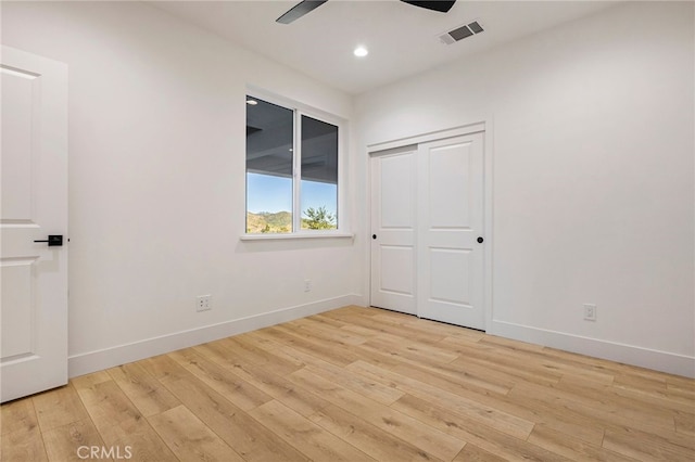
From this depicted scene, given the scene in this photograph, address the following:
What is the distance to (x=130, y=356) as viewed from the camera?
8.15 feet

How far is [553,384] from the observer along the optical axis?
2180 mm

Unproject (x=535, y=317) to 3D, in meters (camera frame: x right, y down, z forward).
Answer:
(1.67, 0.76, 2.95)

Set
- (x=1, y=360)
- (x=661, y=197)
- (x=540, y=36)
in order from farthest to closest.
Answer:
1. (x=540, y=36)
2. (x=661, y=197)
3. (x=1, y=360)

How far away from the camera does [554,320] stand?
2.86 meters

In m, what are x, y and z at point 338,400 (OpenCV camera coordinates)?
(-0.05, 1.00, 1.96)

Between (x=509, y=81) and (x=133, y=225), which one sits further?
(x=509, y=81)

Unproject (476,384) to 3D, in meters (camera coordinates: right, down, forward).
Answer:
(0.84, 1.00, 2.17)

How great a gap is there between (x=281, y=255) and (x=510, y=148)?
249cm

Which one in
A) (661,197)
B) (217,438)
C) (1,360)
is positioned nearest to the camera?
(217,438)

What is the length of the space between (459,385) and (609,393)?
2.97 feet

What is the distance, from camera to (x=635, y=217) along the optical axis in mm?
2502

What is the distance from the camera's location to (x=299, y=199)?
3.90m

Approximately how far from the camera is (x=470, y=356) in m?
2.65

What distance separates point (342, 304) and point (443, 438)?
8.79 feet

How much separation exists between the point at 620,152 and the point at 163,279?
371 centimetres

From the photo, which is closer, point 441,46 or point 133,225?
point 133,225

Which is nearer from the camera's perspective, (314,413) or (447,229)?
(314,413)

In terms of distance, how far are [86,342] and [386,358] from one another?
7.01 feet

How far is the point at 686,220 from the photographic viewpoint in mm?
2328

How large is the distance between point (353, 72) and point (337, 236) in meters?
1.91

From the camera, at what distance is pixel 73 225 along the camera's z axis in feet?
7.39

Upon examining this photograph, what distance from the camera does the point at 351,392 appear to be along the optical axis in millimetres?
2061
